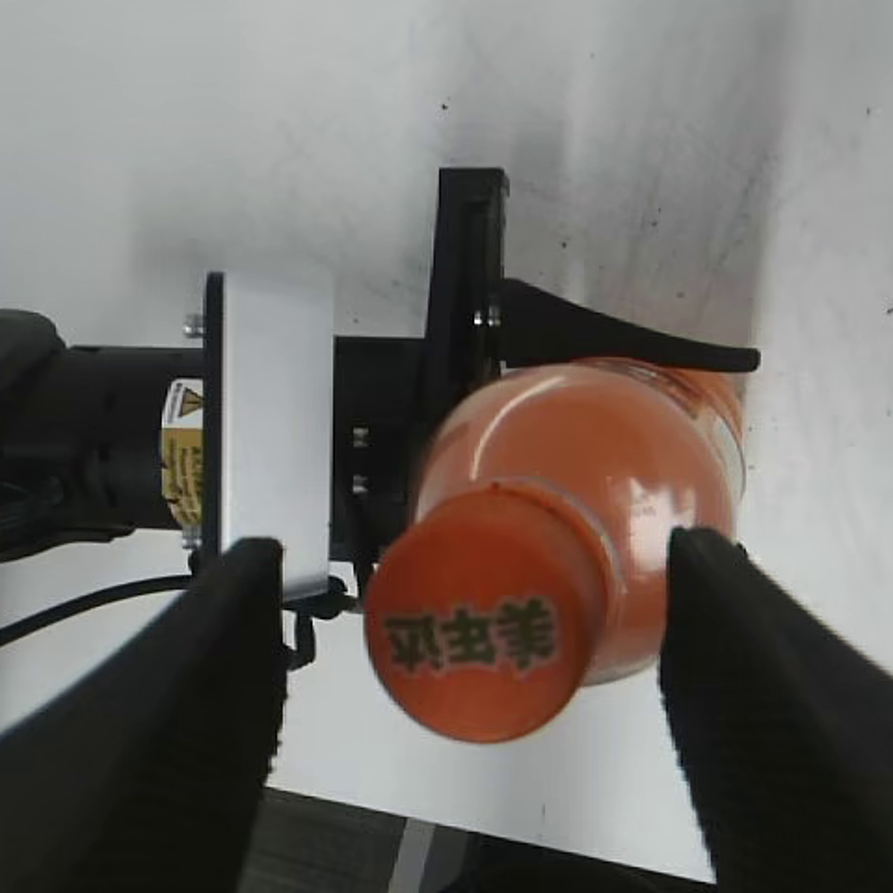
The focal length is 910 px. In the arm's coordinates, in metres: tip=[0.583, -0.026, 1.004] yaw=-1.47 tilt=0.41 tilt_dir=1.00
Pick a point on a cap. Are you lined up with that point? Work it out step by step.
Cap: at (484, 639)
Spot straight below the gripper: (475, 603)
Gap right in the image ≈ 0.005 m
Gap up in the image ≈ -0.001 m
Image right, in the arm's axes = (cos(yaw), sin(yaw)) = (cos(-1.47), sin(-1.47)) = (0.101, -0.995)
Image up, in the arm's axes = (-sin(yaw), cos(yaw)) = (0.995, 0.101)
Move = gap right · image right + gap up · image up = 0.005 · (0.101, -0.995) + (-0.001) · (0.995, 0.101) = (0.000, -0.005) m
Target = tip + move = (0.583, -0.026) + (0.000, -0.005) = (0.583, -0.031) m
Distance to move = √(0.000² + (-0.005)²) = 0.005 m
Lined up (within 0.02 m)? 0.005 < 0.02, so yes
